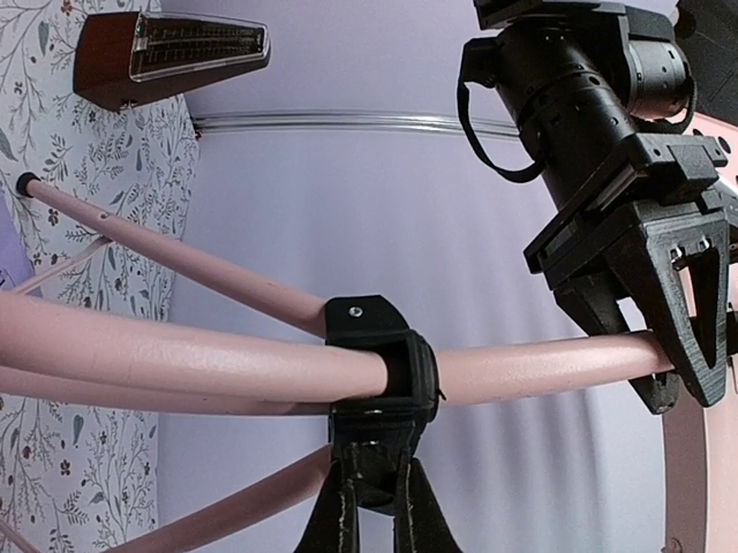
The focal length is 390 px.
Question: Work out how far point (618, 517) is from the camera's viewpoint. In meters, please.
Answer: 0.504 metres

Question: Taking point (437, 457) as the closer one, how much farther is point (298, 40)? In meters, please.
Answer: 0.084 metres

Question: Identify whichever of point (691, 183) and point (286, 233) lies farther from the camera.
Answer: point (286, 233)

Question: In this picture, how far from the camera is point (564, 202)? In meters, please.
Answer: 0.159 metres

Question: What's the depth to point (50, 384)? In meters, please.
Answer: 0.073 metres

